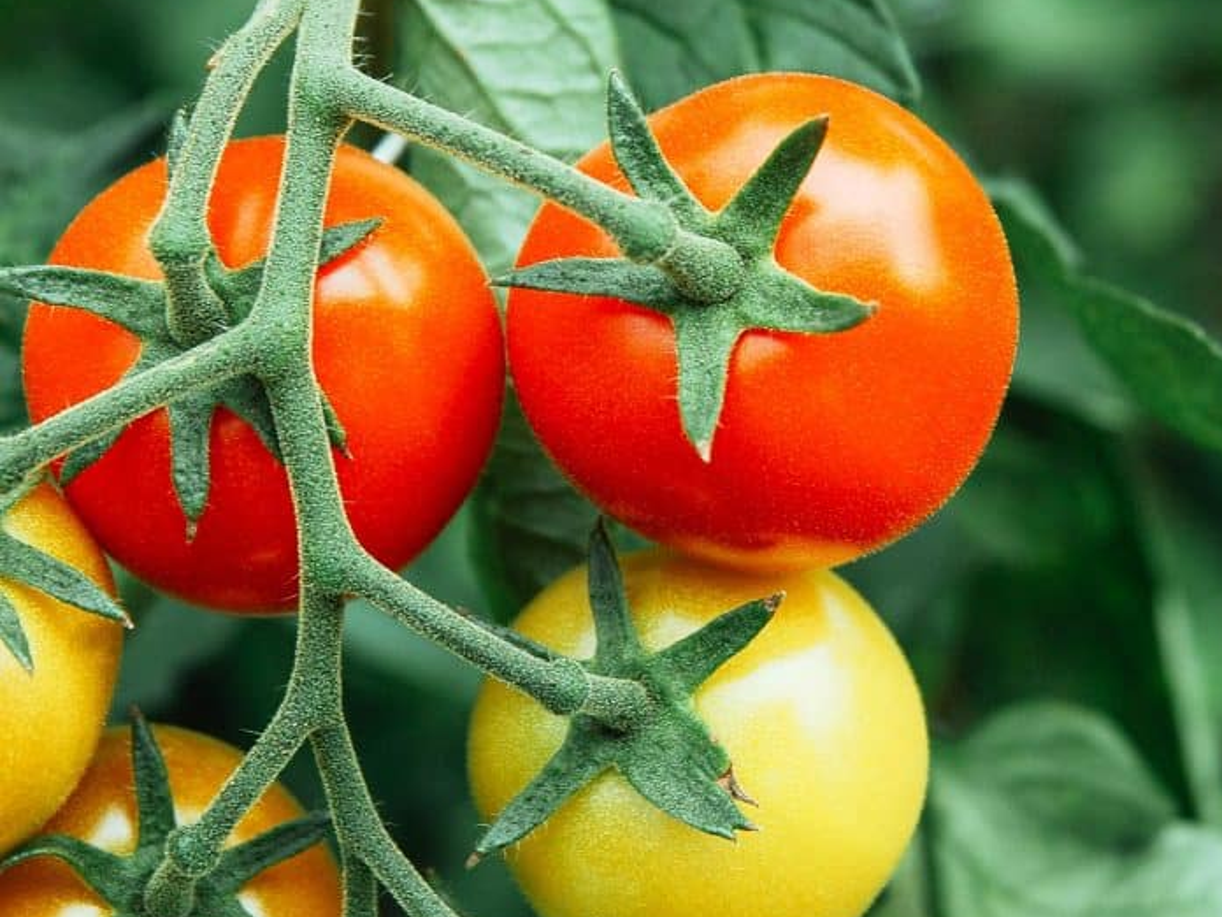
Question: The tomato at (783, 390) is it farther from camera than the surface at (1147, 793)? Return a boolean.
Answer: false

Question: The yellow-green tomato at (782, 756) is it farther from camera than the surface at (495, 9)? Return a boolean.
Answer: false

Question: The surface at (1082, 770) is it farther from camera than the surface at (427, 334)? Return a boolean.
Answer: true

